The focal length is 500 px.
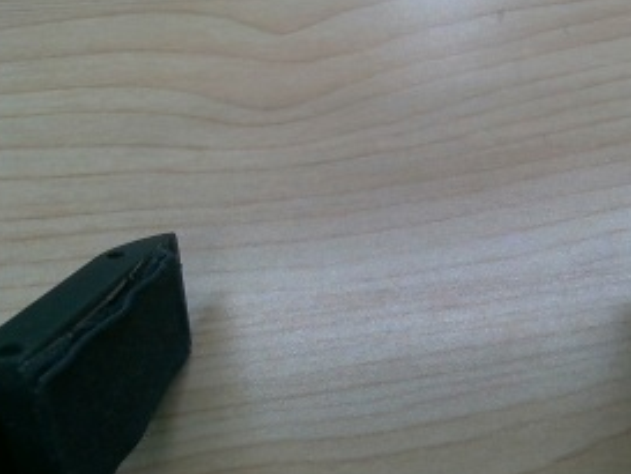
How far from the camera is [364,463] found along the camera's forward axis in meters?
0.09

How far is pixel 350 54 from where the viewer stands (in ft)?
0.42

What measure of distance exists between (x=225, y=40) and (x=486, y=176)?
76 millimetres

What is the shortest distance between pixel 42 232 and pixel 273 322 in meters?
0.06

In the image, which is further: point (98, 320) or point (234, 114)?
point (234, 114)

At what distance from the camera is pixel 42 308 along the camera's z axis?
6.7 centimetres

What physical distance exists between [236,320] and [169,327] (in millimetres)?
22

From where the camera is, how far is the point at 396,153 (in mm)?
114

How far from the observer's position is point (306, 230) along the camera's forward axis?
10.8 centimetres

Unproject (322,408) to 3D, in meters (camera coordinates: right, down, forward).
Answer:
(0.002, 0.032, 0.093)

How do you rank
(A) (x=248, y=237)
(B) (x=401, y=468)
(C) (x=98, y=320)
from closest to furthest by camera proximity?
1. (C) (x=98, y=320)
2. (B) (x=401, y=468)
3. (A) (x=248, y=237)

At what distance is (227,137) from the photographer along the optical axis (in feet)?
0.40

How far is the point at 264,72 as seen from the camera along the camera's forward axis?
0.421ft

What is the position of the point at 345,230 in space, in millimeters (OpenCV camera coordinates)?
(7, -1, 107)

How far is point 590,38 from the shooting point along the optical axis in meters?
0.12

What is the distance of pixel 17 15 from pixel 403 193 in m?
0.12

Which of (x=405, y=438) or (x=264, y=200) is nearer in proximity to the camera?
(x=405, y=438)

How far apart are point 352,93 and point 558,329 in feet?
0.24

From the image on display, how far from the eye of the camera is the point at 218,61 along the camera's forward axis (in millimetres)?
131

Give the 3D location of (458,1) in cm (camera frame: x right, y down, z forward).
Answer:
(3.9, -6.4, 13.2)

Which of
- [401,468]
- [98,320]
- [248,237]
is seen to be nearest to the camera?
[98,320]

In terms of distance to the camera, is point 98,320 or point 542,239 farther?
point 542,239

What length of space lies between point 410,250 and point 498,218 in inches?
0.81
